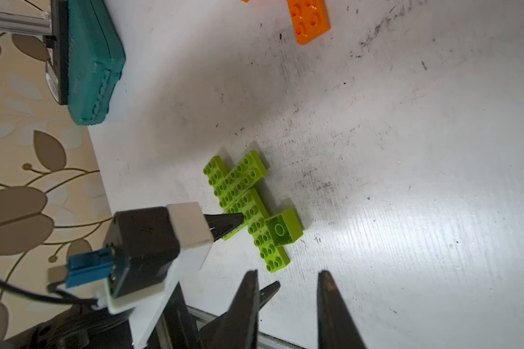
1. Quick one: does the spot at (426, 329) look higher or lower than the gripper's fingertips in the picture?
Lower.
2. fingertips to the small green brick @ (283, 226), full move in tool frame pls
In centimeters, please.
0.7 to the left, then 10.4 down, then 14.3 forward
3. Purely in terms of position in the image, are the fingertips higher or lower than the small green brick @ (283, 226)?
Lower.
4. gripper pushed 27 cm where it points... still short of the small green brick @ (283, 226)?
No.
